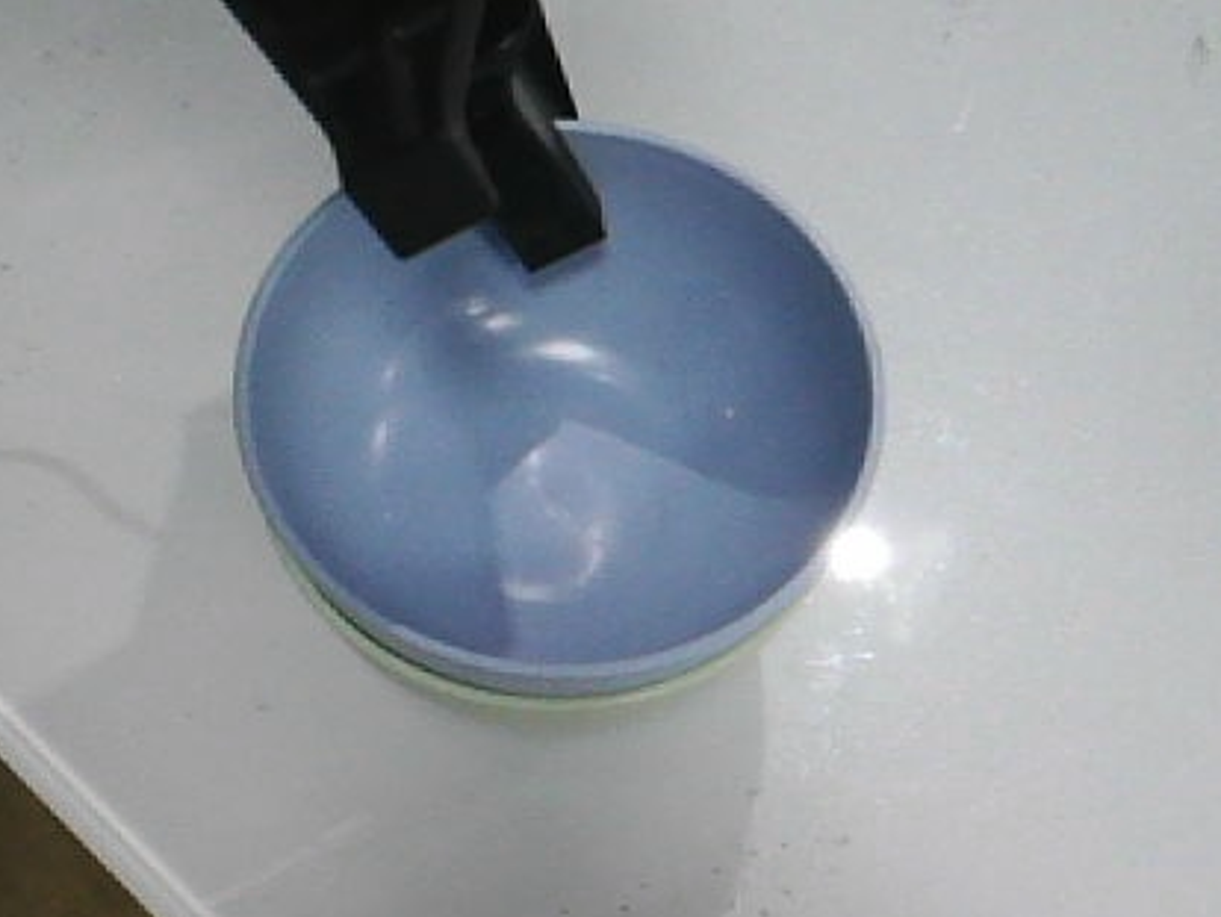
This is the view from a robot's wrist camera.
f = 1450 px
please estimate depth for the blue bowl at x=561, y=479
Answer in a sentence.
The blue bowl at x=561, y=479 is at a depth of 38.2 cm.
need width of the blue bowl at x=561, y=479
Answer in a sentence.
The real width of the blue bowl at x=561, y=479 is roughly 13.7 cm.
